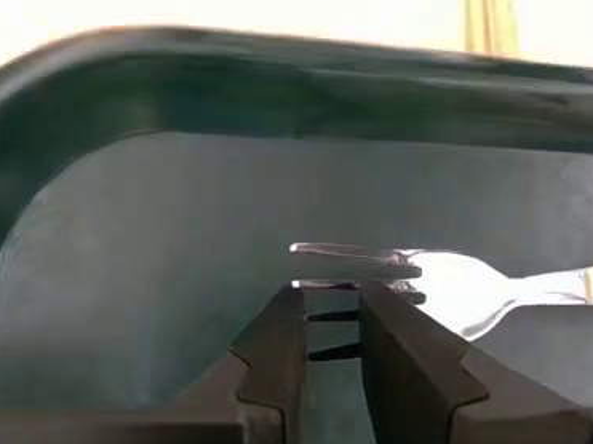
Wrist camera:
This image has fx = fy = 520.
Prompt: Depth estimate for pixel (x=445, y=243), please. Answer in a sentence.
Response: It's roughly 15.6 centimetres from the lens.

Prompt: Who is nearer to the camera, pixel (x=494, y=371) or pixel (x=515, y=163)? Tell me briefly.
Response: Pixel (x=494, y=371), I think.

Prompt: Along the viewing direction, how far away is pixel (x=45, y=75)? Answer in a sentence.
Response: It's 11.9 centimetres away.

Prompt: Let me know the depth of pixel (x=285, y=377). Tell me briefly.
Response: Close to 6.6 centimetres.

